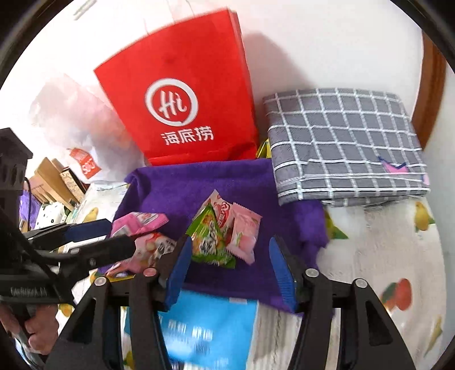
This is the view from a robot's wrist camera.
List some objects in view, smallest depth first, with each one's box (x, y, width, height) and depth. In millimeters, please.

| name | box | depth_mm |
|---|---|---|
| blue package | [159, 291, 98, 79] | 126 |
| pink snack packet | [106, 232, 70, 45] | 187 |
| green snack packet | [186, 203, 49, 65] | 193 |
| red paper bag | [95, 9, 163, 156] | 207 |
| pink snack packet | [226, 203, 36, 62] | 210 |
| pink snack packet | [111, 212, 58, 25] | 223 |
| pink snack packet | [195, 190, 39, 54] | 235 |
| gray plaid cloth | [264, 89, 165, 117] | 236 |
| purple cloth | [115, 159, 213, 150] | 319 |

